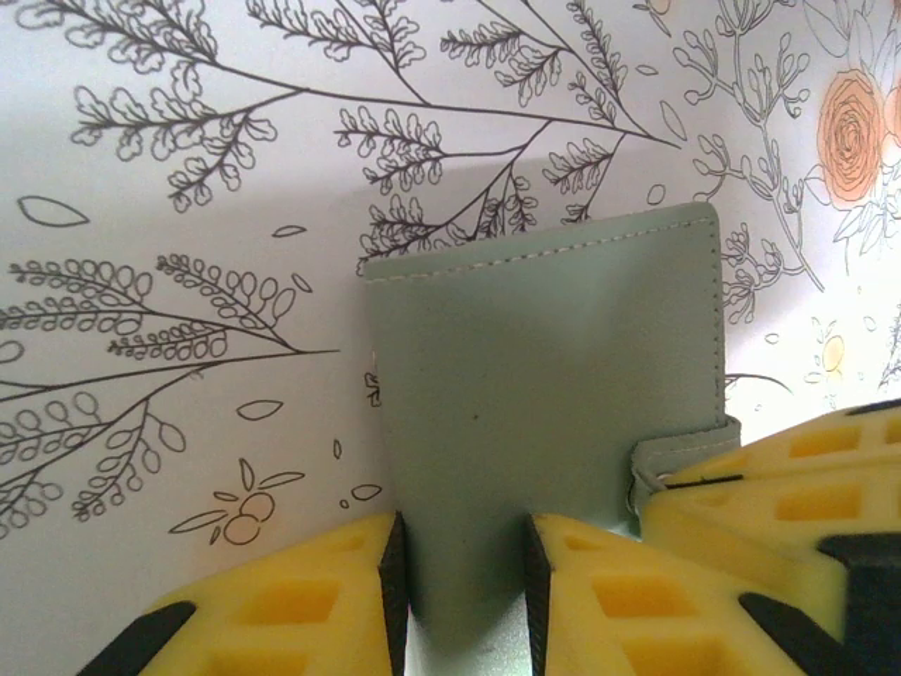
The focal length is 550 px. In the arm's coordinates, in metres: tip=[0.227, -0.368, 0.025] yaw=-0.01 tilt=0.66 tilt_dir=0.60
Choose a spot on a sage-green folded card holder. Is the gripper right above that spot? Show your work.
Sage-green folded card holder: at (549, 395)
Going straight down, the gripper lands at: (465, 539)
Gap right in the image: about 0.012 m
Gap up in the image: about 0.025 m
Image right, in the arm's axes = (cos(yaw), sin(yaw)) = (cos(-0.01), sin(-0.01)) = (1.000, -0.010)
Image up, in the arm's axes = (-sin(yaw), cos(yaw)) = (0.010, 1.000)
Move = gap right * image right + gap up * image up = 0.012 * (1.000, -0.010) + 0.025 * (0.010, 1.000) = (0.012, 0.025) m
New position = tip + move = (0.227, -0.368) + (0.012, 0.025) = (0.239, -0.343) m
Distance to move = sqrt(0.012^2 + 0.025^2) = 0.028 m
Lined up (within 0.02 m)? 0.028 >= 0.02, so no
